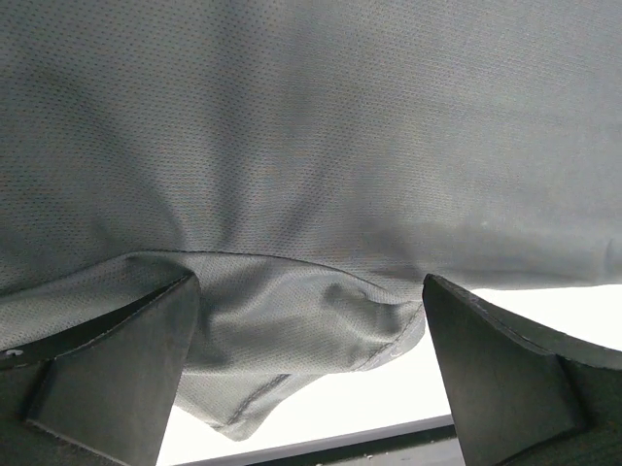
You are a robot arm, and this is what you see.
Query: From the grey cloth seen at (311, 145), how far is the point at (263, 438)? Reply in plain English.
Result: The estimated distance from the point at (263, 438) to the grey cloth seen at (311, 145) is 19.3 centimetres.
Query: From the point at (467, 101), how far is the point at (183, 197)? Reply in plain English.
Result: The estimated distance from the point at (183, 197) to the point at (467, 101) is 10.8 centimetres.
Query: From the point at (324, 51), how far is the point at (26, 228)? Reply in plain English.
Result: The estimated distance from the point at (26, 228) to the point at (324, 51) is 11.3 centimetres.
